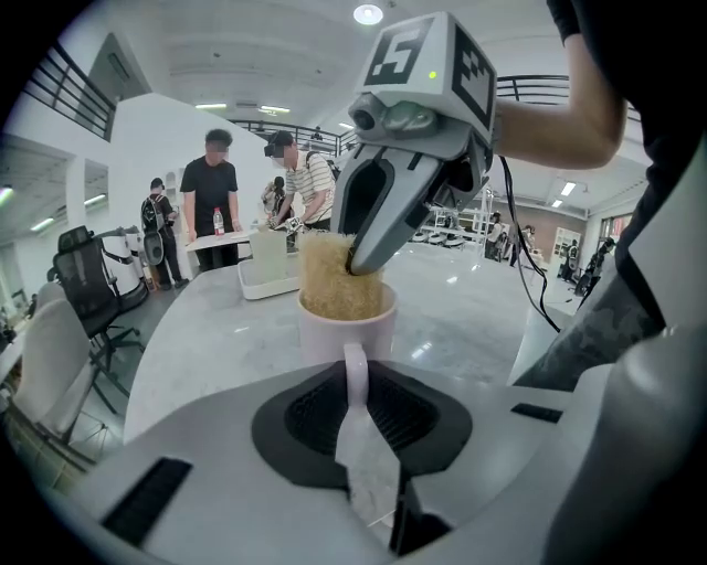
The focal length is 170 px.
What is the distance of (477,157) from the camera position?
7.7cm

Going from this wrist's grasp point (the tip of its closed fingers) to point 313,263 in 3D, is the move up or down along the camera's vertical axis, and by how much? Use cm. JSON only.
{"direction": "up", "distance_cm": 6.7}

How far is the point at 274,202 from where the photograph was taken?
239.9cm

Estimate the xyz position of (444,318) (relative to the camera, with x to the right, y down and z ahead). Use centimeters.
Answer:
(15.2, 6.4, 26.3)

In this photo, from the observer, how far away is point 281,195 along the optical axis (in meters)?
2.279

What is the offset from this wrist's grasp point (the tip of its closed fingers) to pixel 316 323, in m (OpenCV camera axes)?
(-0.036, -0.023, 0.004)

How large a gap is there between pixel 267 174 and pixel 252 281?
328.5cm

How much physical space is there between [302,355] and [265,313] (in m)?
0.118

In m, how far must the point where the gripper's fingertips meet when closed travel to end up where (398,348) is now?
0.110

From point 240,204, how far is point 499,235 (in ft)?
16.794

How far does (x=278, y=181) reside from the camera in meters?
2.278

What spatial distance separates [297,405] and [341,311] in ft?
0.262

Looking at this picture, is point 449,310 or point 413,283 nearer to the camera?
point 449,310

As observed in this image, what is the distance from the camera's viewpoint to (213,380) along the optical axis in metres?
0.134

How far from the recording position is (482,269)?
0.518 m

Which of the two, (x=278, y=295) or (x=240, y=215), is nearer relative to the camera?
(x=278, y=295)

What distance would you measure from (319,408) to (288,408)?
0.076 ft

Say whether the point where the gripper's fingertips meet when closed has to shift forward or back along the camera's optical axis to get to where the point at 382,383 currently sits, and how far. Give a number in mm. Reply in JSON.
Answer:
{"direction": "back", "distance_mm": 27}

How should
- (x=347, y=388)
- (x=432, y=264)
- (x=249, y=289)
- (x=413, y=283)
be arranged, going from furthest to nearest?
(x=432, y=264) → (x=413, y=283) → (x=249, y=289) → (x=347, y=388)

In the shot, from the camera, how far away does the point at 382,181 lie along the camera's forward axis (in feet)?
0.440

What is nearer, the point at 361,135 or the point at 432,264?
the point at 361,135

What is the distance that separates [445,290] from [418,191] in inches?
12.89

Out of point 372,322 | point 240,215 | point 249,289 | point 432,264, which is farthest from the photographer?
point 240,215

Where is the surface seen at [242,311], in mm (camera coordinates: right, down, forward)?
(-198, 54, 258)

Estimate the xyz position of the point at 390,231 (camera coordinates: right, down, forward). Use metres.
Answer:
(0.023, -0.033, 0.106)

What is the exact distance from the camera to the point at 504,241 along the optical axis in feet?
9.466

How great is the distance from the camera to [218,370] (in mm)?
147
